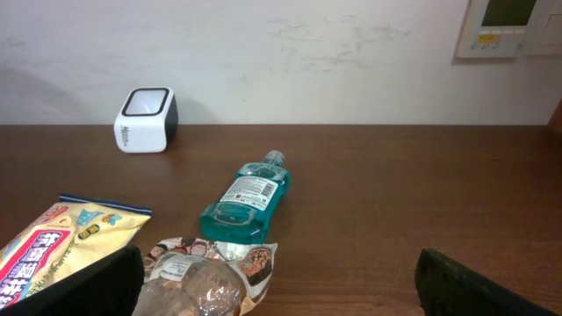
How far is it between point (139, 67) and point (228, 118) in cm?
20.9

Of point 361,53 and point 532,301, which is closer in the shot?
point 532,301

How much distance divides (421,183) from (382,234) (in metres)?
0.140

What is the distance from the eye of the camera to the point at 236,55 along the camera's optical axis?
56.9 centimetres

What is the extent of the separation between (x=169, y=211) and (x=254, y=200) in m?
0.126

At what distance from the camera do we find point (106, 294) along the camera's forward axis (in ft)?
0.249

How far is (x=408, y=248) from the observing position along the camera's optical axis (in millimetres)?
319

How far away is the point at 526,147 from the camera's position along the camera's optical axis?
0.532 meters

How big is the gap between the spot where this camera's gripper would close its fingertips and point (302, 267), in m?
0.222

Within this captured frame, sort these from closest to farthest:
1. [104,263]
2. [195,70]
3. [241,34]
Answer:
[104,263]
[241,34]
[195,70]

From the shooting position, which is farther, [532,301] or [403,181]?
[403,181]

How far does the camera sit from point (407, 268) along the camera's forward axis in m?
0.297

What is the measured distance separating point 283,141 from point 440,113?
35.5cm

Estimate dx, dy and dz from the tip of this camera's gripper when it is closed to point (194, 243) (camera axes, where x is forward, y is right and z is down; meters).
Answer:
(0.216, -0.092, 0.060)

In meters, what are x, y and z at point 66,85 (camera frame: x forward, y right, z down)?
(0.609, -0.458, -0.154)

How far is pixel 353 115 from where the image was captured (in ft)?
2.054

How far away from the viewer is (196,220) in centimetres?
36.5

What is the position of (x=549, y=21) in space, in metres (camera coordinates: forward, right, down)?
(0.518, 0.495, -0.248)

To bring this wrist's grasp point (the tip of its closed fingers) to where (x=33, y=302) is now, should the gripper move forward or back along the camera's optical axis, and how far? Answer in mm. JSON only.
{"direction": "back", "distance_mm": 36}

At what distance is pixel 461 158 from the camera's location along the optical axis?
0.497 metres

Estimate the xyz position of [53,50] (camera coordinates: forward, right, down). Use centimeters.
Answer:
(57.3, -45.8, -21.7)

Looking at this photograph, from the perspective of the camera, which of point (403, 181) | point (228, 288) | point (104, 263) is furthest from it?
point (403, 181)

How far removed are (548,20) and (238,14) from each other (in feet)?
1.864

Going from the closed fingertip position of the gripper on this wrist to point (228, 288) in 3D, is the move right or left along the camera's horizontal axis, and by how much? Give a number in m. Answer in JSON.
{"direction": "left", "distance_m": 0.041}

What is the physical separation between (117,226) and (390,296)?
0.292 metres

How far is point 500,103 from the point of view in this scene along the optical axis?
23.70 inches

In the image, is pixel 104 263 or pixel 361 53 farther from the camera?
pixel 361 53
